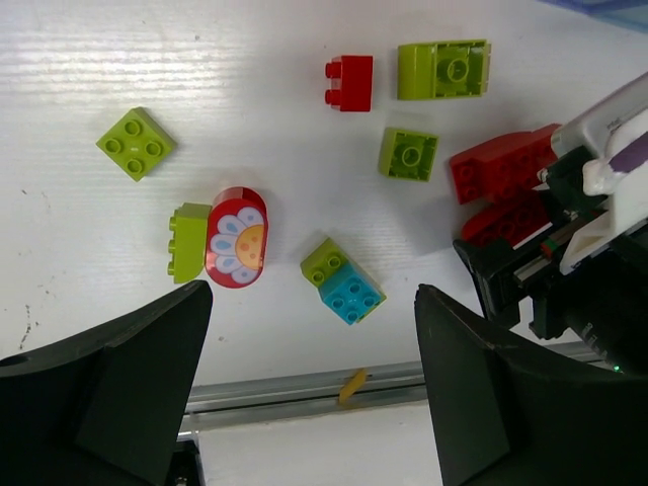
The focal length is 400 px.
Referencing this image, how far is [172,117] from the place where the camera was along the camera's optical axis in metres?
0.253

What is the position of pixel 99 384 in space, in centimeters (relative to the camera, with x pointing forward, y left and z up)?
(7.9, 4.5, -2.8)

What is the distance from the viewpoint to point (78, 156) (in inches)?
9.91

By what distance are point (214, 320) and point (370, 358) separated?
0.462 ft

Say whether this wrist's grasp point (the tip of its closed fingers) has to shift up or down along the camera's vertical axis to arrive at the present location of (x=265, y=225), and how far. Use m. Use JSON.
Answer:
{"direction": "up", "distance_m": 0.031}

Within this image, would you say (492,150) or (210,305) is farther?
(492,150)

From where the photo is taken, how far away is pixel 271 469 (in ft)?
1.237

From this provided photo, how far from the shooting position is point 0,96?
23.3 cm

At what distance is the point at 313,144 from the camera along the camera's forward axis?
0.274 metres

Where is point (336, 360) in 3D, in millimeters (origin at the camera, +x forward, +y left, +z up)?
(349, -11, -100)

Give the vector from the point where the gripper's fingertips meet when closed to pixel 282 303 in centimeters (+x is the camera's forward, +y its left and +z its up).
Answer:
(16.8, 2.7, -2.8)

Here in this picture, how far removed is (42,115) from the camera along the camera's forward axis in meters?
0.240

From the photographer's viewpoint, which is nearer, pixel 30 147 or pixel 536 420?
pixel 536 420

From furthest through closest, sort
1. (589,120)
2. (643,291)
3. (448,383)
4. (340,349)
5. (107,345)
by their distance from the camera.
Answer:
1. (340,349)
2. (643,291)
3. (589,120)
4. (448,383)
5. (107,345)

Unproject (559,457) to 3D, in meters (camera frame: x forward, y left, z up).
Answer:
(0.060, -0.036, -0.032)

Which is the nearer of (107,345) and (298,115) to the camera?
(107,345)

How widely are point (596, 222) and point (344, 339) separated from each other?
216 millimetres

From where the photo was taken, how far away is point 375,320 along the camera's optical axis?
33.9cm

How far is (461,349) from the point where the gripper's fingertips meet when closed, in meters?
0.067

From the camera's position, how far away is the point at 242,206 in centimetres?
25.1

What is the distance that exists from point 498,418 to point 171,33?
0.258 m

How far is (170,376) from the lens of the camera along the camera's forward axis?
11.3 centimetres

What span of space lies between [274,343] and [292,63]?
0.214 metres

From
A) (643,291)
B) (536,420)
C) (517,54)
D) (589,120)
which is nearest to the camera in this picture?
(536,420)

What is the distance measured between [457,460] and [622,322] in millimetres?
138

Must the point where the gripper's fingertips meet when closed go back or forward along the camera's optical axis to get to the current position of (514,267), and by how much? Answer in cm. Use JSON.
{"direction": "forward", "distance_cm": 5.4}

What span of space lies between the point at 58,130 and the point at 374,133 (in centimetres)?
20.3
